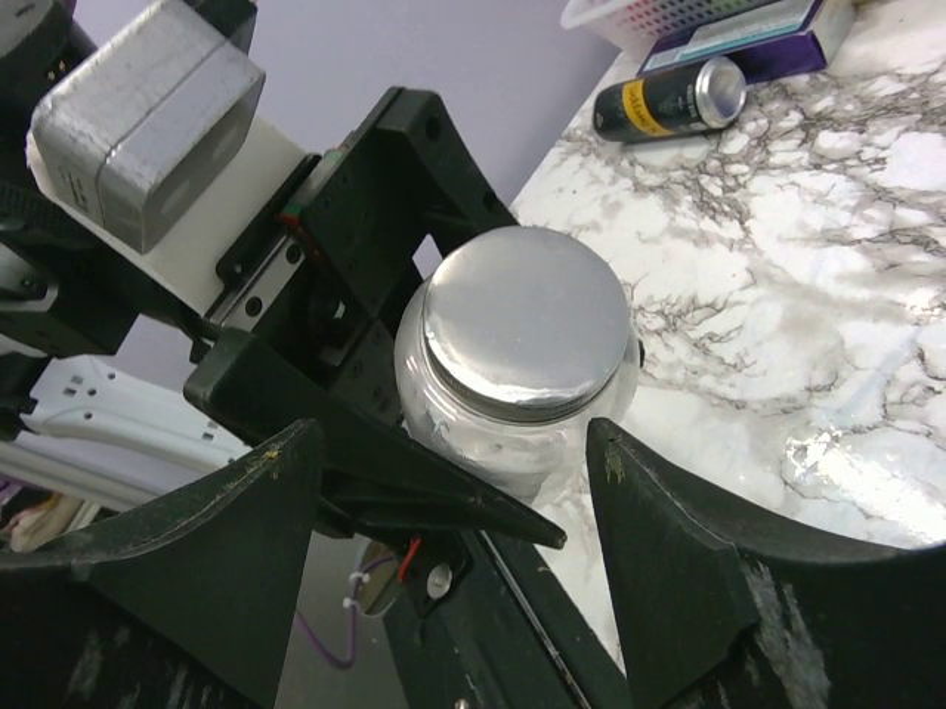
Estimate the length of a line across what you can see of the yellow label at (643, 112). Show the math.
True size ~ 5.5 cm
Endpoints: (627, 84), (655, 134)
Size in the image = sqrt((655 - 627)**2 + (134 - 84)**2) = 57 px
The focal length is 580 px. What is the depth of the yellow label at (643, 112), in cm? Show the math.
Depth = focal length * true size / size in the image = 580 * 5.5 / 57 = 56.0 cm
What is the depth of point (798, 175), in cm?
42.1
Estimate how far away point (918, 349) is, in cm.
30.5
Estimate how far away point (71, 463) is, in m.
0.673
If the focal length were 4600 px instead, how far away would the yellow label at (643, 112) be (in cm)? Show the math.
Depth = focal length * true size / size in the image = 4600 * 5.5 / 57 = 443.9 cm
